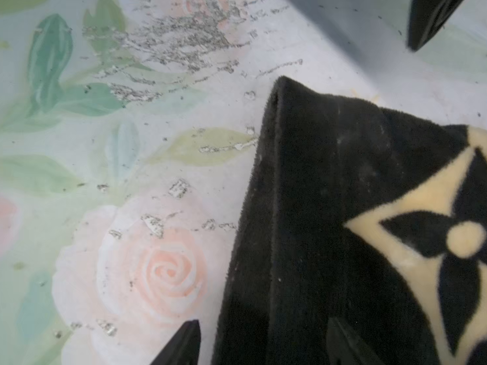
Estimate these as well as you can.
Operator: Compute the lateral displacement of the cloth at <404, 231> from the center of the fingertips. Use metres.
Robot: right by 0.088
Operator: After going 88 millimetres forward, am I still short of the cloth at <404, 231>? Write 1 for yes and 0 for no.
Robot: 0
